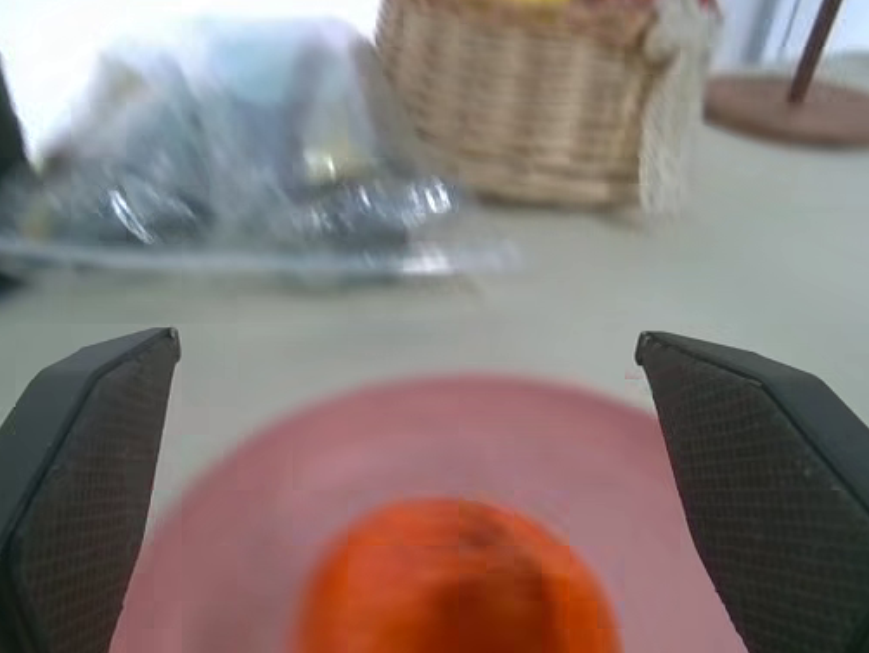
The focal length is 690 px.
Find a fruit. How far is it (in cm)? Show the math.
Position in the image: (445, 603)
Edges: (303, 606), (606, 606)
Span in the image = 606 - 303 = 303 px
Physical span ≈ 7.1 cm
Distance from the camera = focal length * physical span / span in the image = 690 * 7.1 / 303 = 16.2 cm
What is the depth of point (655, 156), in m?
0.348
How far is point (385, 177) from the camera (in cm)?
31.6
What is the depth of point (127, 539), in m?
0.080
